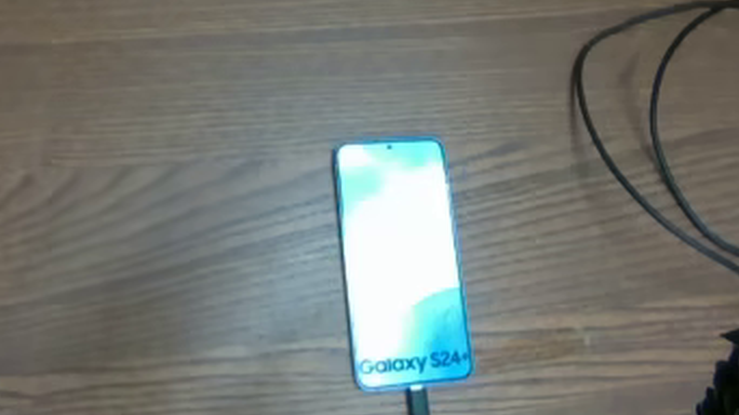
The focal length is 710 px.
Would lining up on the phone near (407, 310) mean heading right?
[A] No
[B] Yes
Answer: [B] Yes
If the end effector travels 10 cm straight along where it's pointed, does it stop short of the phone near (407, 310)?
[A] Yes
[B] No
Answer: [A] Yes
